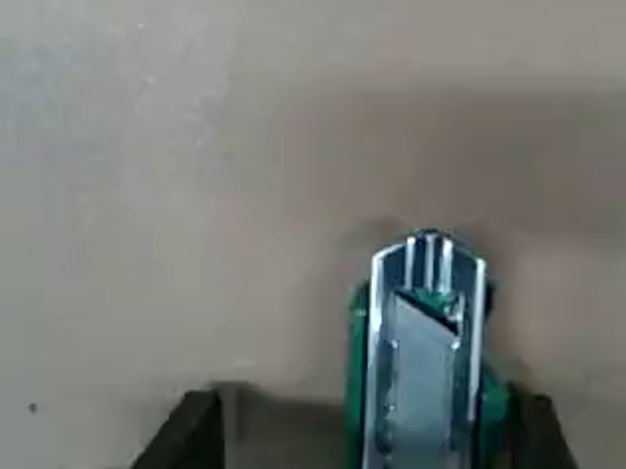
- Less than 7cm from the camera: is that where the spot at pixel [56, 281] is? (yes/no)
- no
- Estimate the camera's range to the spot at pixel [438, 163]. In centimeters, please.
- 14.5cm
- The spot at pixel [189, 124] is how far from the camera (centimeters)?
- 15.0cm
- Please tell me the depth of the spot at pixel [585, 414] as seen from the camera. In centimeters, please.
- 14.9cm
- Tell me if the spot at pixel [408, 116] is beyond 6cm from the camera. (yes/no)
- yes
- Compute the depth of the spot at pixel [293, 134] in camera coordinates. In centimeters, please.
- 14.8cm
